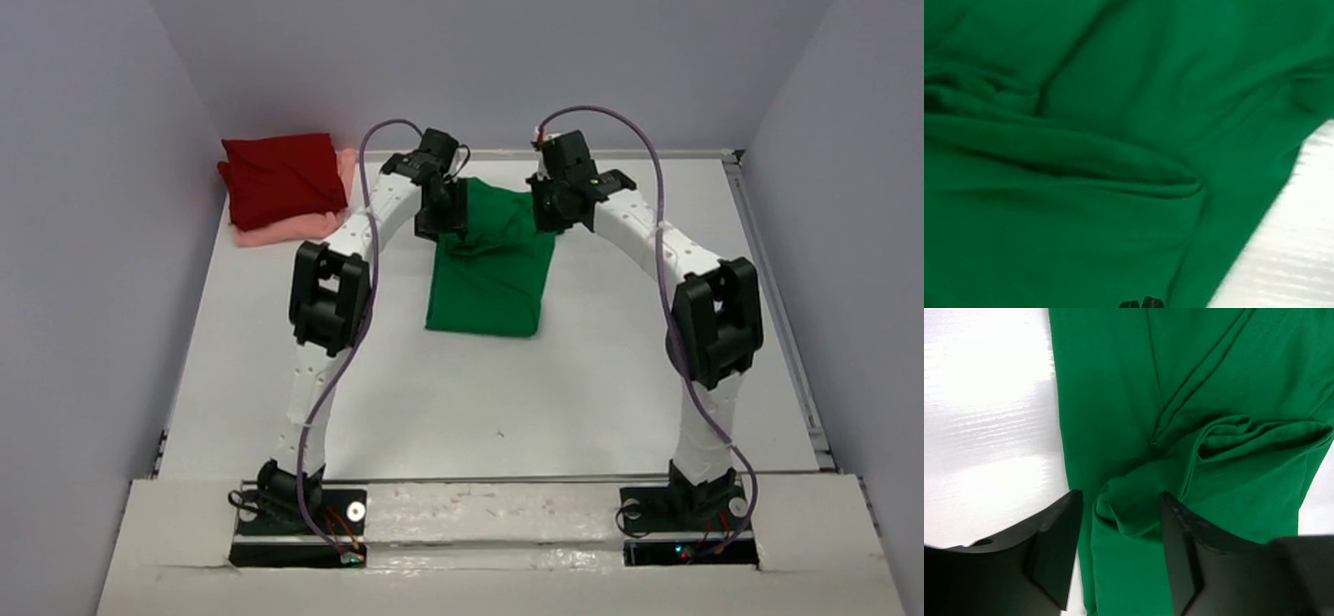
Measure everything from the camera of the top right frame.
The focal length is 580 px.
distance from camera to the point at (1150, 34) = 24.6 cm
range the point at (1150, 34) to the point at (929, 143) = 10.2 cm
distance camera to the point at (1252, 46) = 23.7 cm
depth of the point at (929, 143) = 24.4 cm
